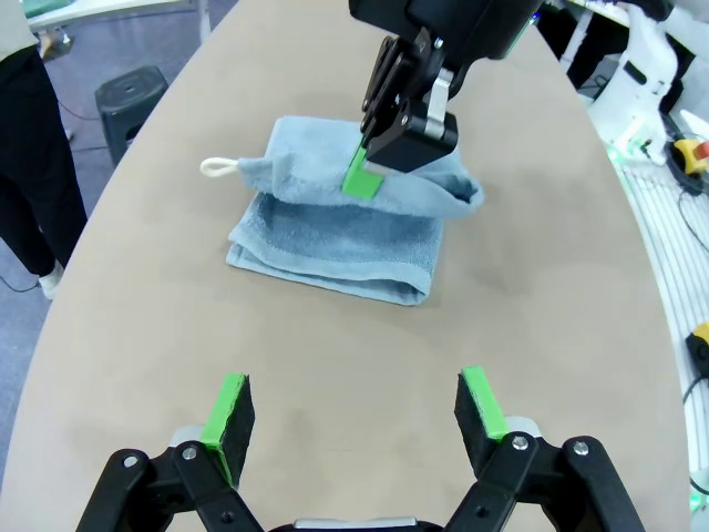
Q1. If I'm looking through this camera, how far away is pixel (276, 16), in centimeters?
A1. About 57.0cm.

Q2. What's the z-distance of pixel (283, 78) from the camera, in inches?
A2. About 18.2in.

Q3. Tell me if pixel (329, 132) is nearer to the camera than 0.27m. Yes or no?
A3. No.

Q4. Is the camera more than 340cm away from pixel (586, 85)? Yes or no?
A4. No.

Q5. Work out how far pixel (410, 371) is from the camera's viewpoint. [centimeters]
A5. About 28.6cm.

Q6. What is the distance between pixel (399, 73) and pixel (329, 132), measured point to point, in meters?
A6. About 0.198m.

